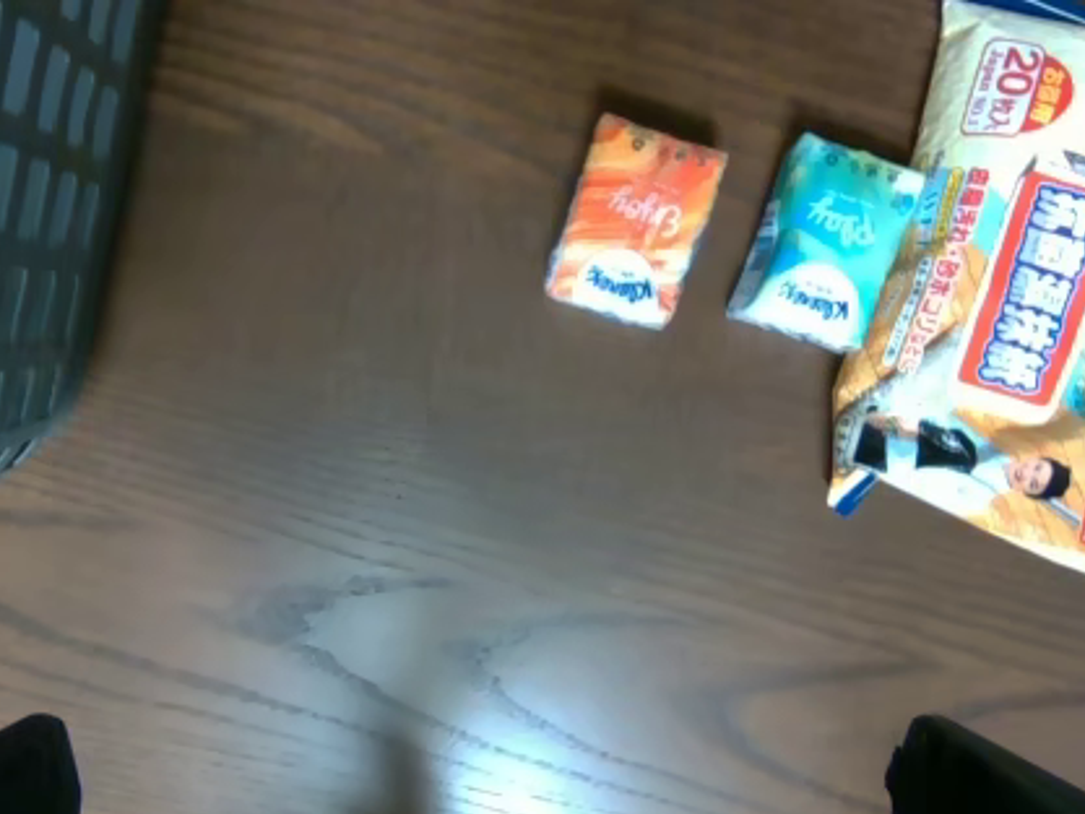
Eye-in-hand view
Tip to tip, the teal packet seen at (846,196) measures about 0.074 metres.
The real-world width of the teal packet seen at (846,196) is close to 0.051 metres.
